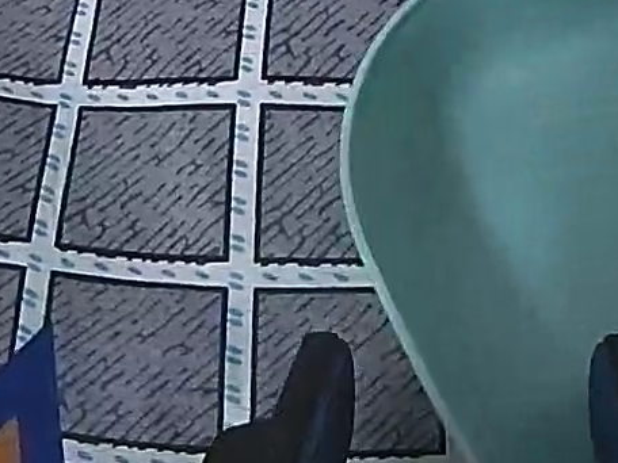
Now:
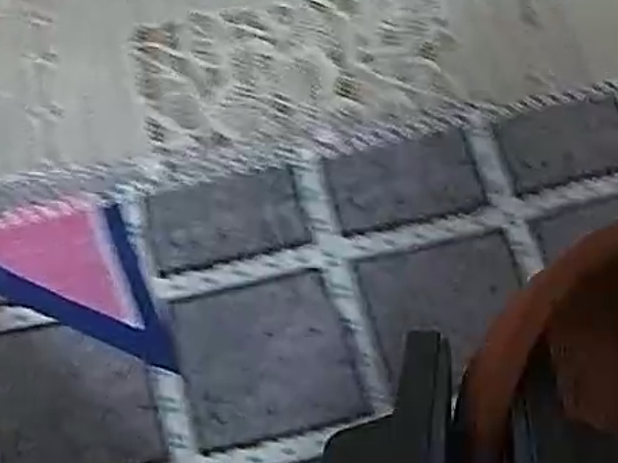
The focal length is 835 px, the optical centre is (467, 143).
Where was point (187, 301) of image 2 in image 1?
out of view
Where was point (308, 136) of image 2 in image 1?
out of view
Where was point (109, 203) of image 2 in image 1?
out of view
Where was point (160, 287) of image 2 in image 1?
out of view
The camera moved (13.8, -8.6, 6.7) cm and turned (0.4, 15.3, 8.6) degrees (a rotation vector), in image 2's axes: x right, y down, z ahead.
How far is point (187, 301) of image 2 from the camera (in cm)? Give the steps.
Same point in image 1: out of view, so can't triangulate
Estimated depth ≈ 14.5 cm
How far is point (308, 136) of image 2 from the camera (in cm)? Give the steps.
Same point in image 1: out of view, so can't triangulate
Estimated depth ≈ 16.6 cm
